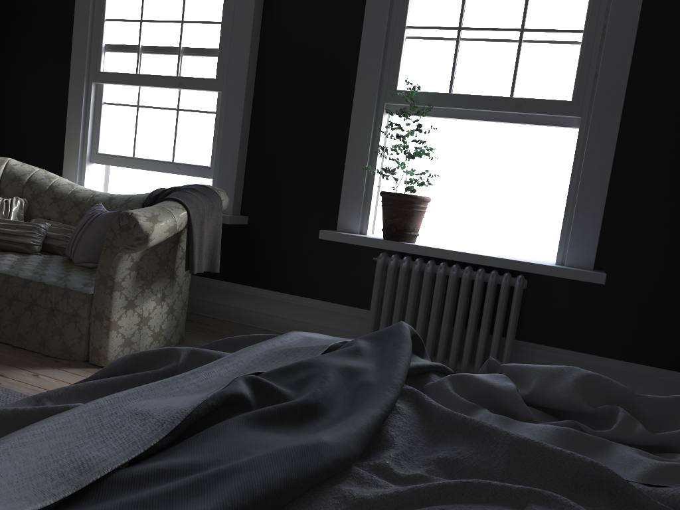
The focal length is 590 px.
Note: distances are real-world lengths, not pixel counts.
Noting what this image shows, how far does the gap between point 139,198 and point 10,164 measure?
131cm

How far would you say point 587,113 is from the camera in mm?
3872

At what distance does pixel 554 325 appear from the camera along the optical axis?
4.14 m

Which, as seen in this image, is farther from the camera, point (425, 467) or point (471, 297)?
point (471, 297)

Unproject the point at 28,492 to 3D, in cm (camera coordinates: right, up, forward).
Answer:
(-42, -31, 80)

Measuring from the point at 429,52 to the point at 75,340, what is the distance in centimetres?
307

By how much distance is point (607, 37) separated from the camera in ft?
12.4

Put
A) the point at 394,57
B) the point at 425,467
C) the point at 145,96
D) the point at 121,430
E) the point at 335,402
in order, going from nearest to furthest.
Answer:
the point at 121,430, the point at 425,467, the point at 335,402, the point at 394,57, the point at 145,96

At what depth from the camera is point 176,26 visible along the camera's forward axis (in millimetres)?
4983

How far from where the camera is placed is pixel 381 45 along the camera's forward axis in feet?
14.1

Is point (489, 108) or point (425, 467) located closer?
point (425, 467)

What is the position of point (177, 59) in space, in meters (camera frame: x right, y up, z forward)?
(-1.38, 1.76, 5.00)

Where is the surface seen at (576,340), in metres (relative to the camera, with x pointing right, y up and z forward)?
(1.64, -0.51, 4.09)

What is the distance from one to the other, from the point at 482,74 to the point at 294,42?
155cm

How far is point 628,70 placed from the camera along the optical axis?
148 inches

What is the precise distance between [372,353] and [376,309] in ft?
8.53

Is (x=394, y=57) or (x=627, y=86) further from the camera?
(x=394, y=57)

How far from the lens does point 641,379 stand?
394 centimetres

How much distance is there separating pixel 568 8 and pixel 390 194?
169 centimetres

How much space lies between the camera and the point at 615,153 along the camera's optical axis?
3.93m

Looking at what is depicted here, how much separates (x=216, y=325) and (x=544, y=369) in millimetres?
3629

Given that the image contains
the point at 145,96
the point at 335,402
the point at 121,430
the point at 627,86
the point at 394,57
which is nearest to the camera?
the point at 121,430

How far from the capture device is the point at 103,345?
3452 mm
